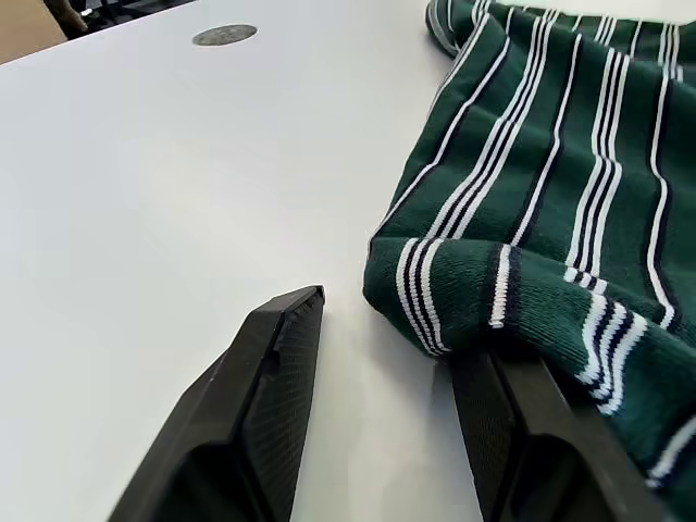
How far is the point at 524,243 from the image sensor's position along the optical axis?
0.108 metres

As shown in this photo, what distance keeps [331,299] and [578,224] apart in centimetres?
9.0

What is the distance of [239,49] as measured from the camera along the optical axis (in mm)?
264

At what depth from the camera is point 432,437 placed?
8.6cm

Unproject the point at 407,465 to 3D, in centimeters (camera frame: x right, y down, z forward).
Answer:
(1.3, 4.8, 8.3)

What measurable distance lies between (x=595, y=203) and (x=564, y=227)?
2.0 cm

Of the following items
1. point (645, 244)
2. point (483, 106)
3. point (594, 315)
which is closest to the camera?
point (594, 315)

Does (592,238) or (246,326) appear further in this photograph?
(592,238)

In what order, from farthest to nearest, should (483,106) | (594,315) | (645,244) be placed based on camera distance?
(483,106) → (645,244) → (594,315)

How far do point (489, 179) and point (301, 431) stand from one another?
110 mm

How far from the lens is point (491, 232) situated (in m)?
0.110

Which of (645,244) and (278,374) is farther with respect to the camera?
(645,244)

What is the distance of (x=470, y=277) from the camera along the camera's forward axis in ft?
0.228

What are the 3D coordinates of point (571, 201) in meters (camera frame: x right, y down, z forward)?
(0.079, -0.028, 0.122)

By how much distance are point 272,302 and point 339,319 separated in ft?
0.104

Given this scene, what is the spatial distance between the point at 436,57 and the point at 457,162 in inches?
5.36

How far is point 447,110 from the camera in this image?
6.05 inches

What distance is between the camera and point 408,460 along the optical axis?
0.275 feet

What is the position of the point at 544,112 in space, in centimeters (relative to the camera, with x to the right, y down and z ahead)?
(9.5, -8.3, 16.6)

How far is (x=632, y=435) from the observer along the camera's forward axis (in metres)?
0.068

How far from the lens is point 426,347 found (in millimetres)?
80

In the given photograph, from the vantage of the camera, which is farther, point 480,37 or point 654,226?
point 480,37

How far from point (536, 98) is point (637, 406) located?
162 millimetres
